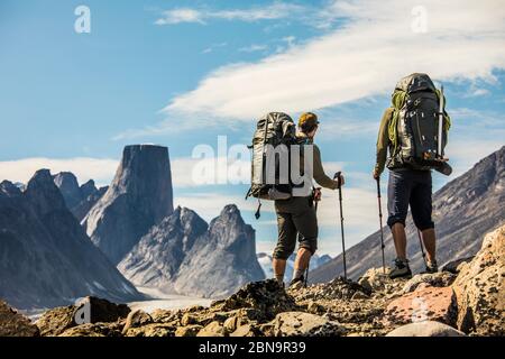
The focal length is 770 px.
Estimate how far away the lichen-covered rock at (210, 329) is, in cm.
925.4
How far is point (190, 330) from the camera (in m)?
9.48
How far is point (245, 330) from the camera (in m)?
8.91
